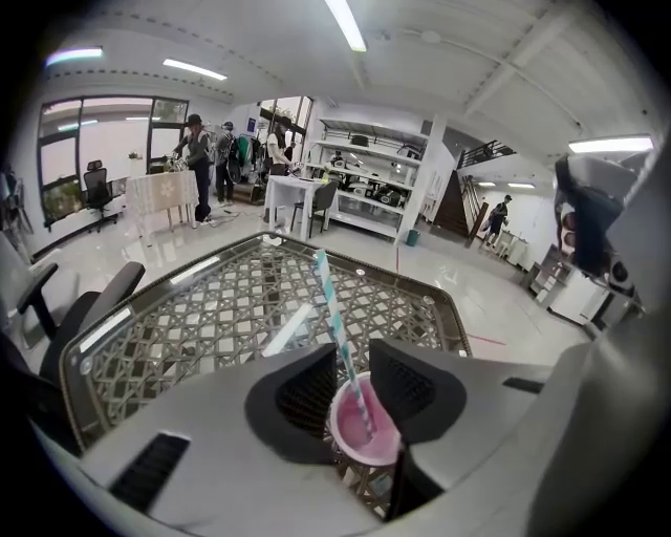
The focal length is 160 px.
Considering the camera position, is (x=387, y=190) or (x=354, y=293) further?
(x=387, y=190)

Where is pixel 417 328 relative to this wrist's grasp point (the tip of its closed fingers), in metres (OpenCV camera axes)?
(0.141, 0.078, 0.185)

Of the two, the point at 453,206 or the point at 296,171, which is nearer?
the point at 296,171

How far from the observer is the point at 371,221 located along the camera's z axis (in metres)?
2.654

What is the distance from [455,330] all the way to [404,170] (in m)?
2.747

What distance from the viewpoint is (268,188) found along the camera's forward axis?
1534mm

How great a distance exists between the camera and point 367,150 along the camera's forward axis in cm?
196.6

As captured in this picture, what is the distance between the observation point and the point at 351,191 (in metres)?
2.404

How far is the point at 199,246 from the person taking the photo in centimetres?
121.7

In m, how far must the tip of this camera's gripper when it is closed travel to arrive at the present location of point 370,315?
0.205

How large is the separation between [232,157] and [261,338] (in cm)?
327.9

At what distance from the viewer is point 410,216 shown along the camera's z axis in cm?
248.5

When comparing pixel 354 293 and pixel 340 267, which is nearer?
pixel 354 293

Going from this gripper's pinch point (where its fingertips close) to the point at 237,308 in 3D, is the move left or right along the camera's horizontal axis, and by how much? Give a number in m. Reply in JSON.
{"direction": "left", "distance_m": 0.190}

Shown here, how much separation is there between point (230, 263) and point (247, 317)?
161 millimetres

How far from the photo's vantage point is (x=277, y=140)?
1461 mm

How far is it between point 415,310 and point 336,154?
2.741 meters

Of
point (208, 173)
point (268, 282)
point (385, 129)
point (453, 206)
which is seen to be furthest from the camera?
point (453, 206)

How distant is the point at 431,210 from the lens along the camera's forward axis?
3.934m

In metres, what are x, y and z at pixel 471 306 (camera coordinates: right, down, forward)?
(1.447, 0.483, 1.507)

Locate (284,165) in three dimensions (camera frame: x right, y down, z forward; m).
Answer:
(-0.722, -1.190, 1.634)

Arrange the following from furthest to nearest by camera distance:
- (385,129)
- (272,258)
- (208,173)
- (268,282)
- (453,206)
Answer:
(453,206) > (385,129) > (208,173) > (272,258) > (268,282)

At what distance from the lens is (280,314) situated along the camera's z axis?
0.258 meters

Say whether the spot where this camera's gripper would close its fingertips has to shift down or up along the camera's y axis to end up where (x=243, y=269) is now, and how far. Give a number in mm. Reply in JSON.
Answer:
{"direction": "up", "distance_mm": 44}

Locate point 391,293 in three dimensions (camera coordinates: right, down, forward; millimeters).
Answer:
(113, 69, 375)

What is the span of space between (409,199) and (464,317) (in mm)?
1879

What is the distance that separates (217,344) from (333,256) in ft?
1.130
